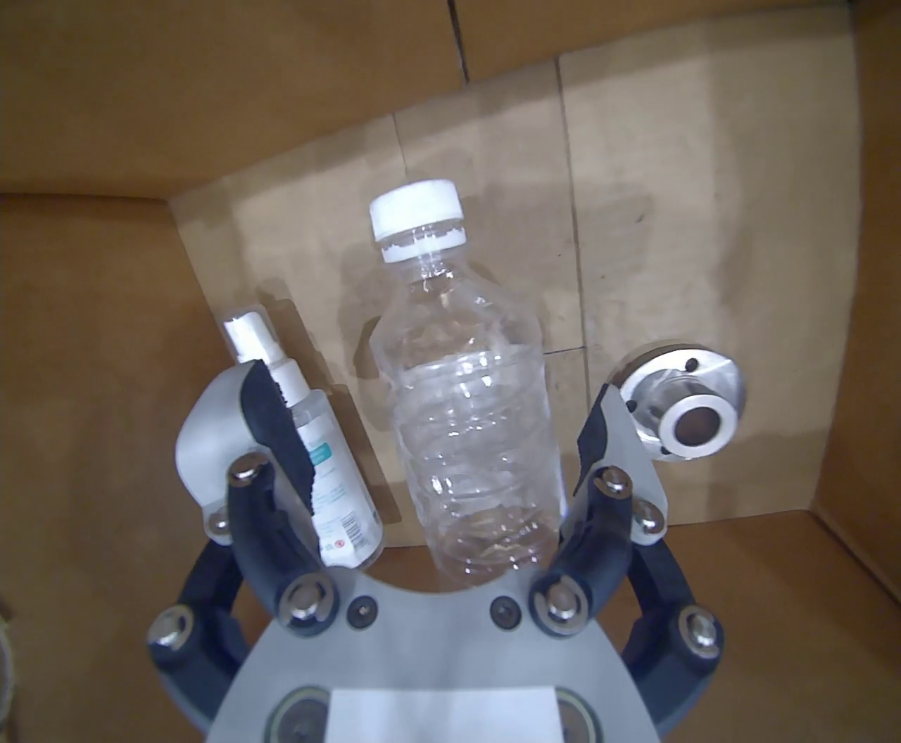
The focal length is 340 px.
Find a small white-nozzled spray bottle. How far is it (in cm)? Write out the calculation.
Pixel: (330, 479)
Opposite edges: (254, 312), (362, 564)
Size in pixels = √((362 - 254)² + (564 - 312)²) = 274 px
True size ≈ 17.6 cm
Depth = focal length × true size / size in pixels = 340 × 17.6 / 274 = 21.8 cm
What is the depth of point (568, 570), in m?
0.07
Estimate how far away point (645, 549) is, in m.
0.08
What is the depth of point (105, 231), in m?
0.16
